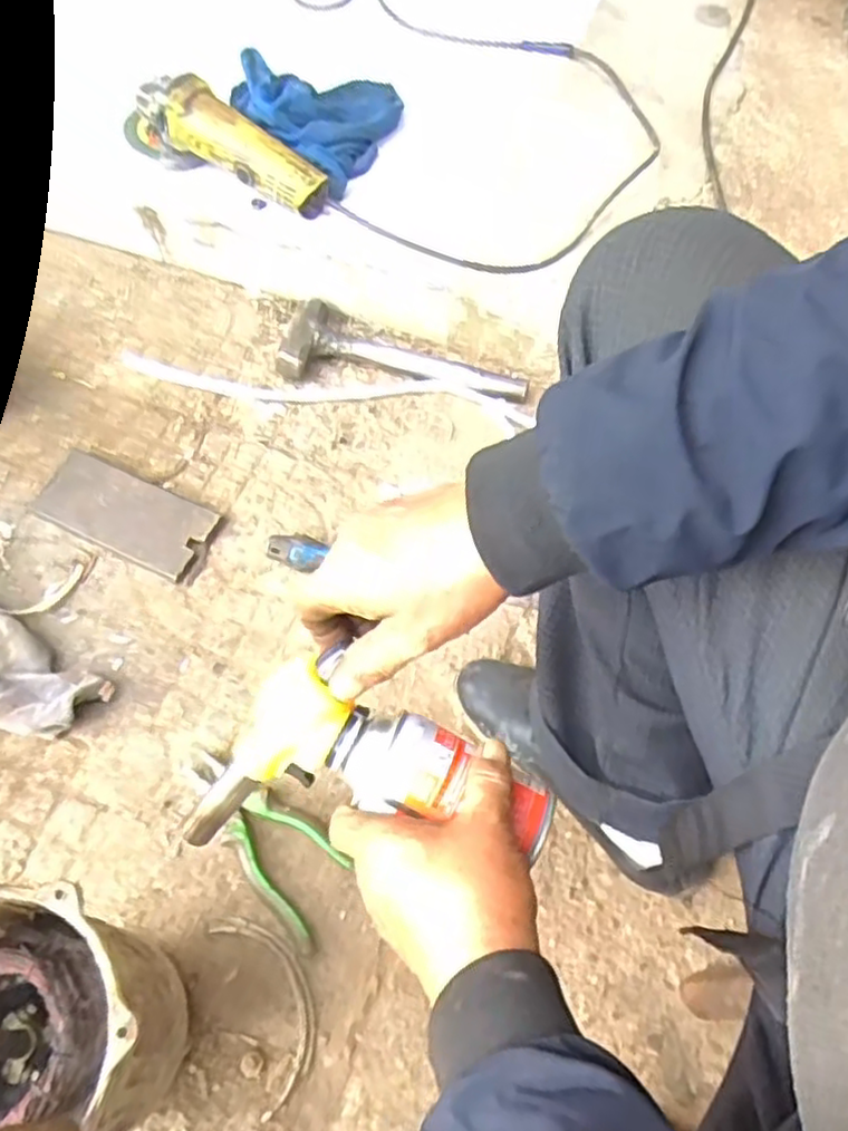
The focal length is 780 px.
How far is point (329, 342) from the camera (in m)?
0.903
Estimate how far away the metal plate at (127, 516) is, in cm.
85.0
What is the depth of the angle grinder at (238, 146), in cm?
93.4
